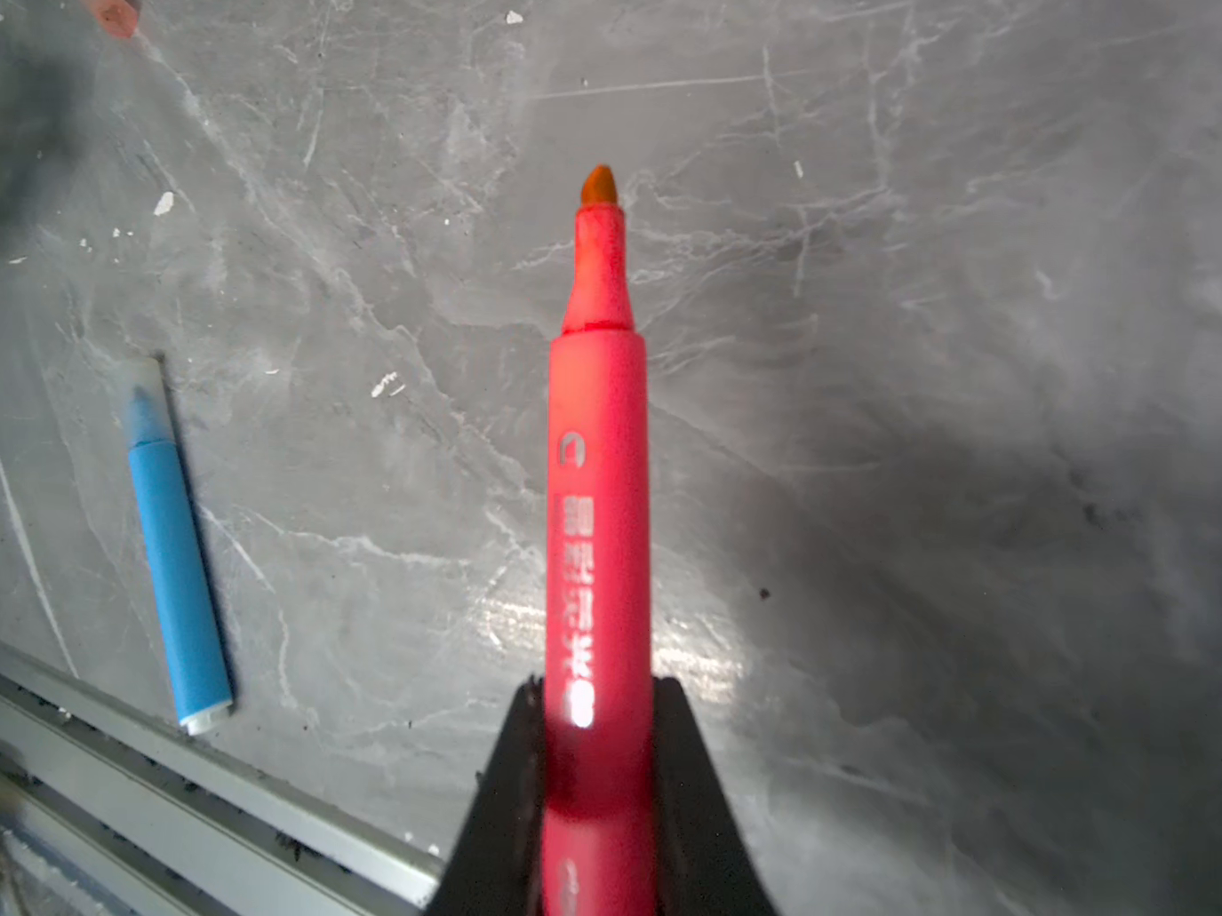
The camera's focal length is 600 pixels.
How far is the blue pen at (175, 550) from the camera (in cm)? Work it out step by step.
True size ≈ 13.8 cm
Endpoints: (139, 358), (209, 729)
Size in pixels = √((209 - 139)² + (729 - 358)²) = 378 px
Distance = focal length · true size / size in pixels = 600 · 13.8 / 378 = 21.9 cm
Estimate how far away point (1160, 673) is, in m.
0.11
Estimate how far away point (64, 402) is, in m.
0.28
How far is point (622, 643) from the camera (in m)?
0.07
